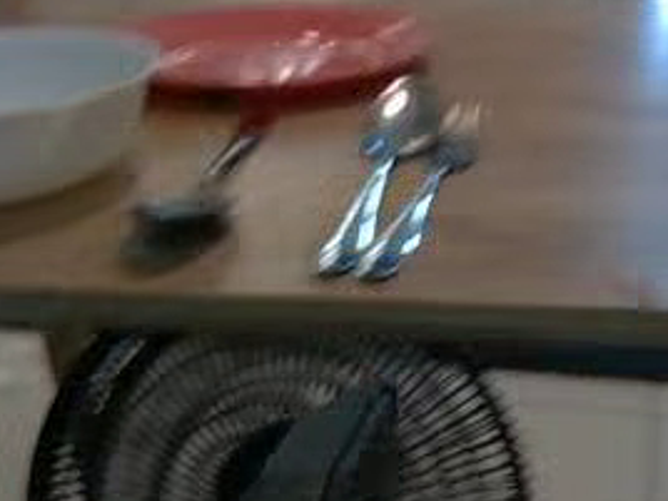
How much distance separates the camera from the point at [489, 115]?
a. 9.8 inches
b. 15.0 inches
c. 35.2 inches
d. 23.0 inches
d.

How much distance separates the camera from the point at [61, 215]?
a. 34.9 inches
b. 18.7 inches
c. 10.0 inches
b.

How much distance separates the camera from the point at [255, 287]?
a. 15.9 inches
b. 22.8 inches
a.

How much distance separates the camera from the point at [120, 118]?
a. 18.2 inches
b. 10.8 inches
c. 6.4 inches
a.

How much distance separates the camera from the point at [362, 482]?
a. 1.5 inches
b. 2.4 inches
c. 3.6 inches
c.

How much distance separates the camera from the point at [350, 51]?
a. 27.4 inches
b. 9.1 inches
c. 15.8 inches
a.

